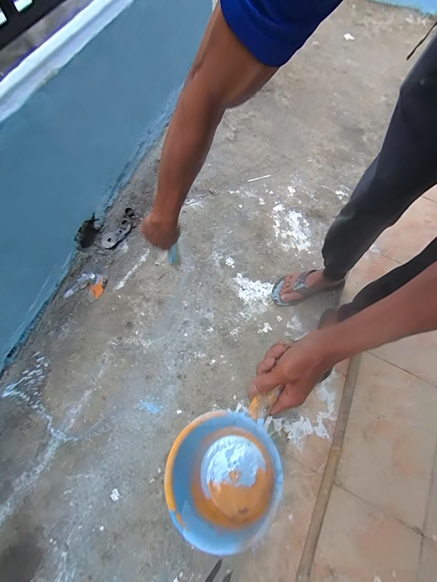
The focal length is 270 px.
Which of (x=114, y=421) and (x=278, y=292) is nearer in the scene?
(x=114, y=421)

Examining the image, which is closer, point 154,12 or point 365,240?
point 365,240

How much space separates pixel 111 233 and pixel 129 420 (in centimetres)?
67.3

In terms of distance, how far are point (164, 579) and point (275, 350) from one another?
26.74 inches

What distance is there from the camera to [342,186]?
3.904 ft

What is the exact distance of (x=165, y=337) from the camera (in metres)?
0.89

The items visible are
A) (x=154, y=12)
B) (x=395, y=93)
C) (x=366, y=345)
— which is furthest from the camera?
(x=395, y=93)

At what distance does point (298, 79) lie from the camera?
1.32 meters

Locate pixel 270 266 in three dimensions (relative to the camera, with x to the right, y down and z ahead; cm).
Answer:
(19.5, -9.2, 101.7)

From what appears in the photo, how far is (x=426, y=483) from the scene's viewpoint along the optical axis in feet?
2.46

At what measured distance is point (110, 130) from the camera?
98.4 centimetres

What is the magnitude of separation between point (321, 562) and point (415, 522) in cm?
28.1

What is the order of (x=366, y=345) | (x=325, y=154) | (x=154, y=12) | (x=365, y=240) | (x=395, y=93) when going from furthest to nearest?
(x=395, y=93) → (x=325, y=154) → (x=154, y=12) → (x=365, y=240) → (x=366, y=345)

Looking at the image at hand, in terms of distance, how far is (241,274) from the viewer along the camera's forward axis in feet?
3.26

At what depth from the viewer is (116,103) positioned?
0.97m

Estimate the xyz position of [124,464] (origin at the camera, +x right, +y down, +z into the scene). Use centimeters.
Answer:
(-25.6, 47.1, 73.4)

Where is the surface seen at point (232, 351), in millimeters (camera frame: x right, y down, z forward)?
(46, 195, 874)

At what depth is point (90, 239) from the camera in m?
1.02

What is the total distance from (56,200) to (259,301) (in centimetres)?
73.2

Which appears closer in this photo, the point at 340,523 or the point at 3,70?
the point at 3,70

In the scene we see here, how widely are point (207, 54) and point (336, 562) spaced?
3.483 feet

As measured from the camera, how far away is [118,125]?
101.0cm

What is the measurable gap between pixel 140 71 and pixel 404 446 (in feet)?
5.13
